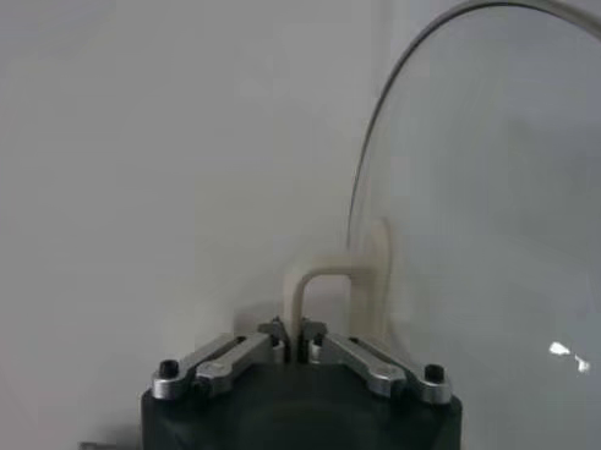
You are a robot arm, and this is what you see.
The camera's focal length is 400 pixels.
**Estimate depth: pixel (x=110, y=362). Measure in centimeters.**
62.1

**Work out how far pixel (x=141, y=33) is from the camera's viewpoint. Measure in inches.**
17.7

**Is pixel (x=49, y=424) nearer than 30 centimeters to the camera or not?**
no

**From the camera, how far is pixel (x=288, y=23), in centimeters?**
46.6

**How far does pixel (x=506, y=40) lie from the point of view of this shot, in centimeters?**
29.9

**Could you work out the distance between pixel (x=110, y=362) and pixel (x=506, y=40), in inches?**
25.9

